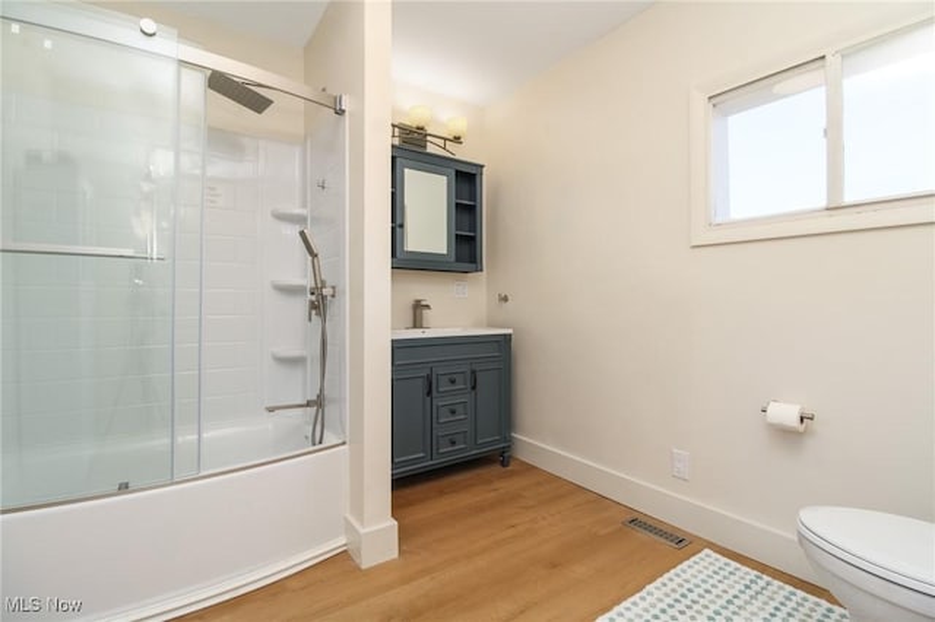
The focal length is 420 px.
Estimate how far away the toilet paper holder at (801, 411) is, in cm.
160.5
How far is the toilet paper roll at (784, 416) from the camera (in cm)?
161.3
